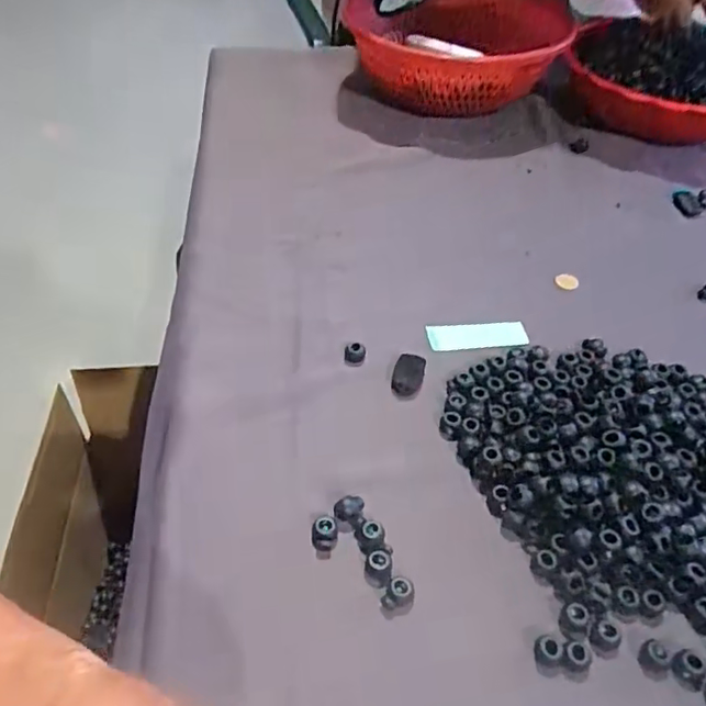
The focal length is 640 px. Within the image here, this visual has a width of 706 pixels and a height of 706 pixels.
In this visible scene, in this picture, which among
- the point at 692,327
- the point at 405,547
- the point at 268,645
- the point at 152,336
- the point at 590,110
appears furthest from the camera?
the point at 152,336

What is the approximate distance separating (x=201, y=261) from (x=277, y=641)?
32.0 centimetres

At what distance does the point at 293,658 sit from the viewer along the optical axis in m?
0.34

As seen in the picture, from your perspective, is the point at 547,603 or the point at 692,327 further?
the point at 692,327

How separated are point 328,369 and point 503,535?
172 millimetres

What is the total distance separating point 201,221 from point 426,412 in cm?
28.3

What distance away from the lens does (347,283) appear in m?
0.55

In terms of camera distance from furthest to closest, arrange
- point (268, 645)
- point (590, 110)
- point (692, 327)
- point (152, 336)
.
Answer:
point (152, 336) → point (590, 110) → point (692, 327) → point (268, 645)

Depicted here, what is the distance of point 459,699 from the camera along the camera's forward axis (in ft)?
1.10

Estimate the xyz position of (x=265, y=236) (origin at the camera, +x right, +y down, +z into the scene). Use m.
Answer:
(-0.079, -0.104, 0.577)

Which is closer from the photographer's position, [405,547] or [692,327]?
[405,547]

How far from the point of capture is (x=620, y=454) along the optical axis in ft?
1.35

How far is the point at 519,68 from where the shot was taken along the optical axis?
0.67 metres

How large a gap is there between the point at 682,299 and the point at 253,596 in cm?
43.1

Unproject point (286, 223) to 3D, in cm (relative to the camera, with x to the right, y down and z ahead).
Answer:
(-6.1, -11.9, 59.0)

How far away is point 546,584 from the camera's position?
37.3 centimetres

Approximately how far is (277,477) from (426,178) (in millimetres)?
382

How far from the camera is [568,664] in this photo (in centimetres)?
34.1

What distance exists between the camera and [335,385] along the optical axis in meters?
0.47

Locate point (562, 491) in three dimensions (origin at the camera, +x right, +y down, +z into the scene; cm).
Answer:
(12.7, 8.4, 39.0)

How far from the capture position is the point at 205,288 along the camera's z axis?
52.7 cm

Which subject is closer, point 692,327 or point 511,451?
point 511,451

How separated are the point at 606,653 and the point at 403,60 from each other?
22.86 inches
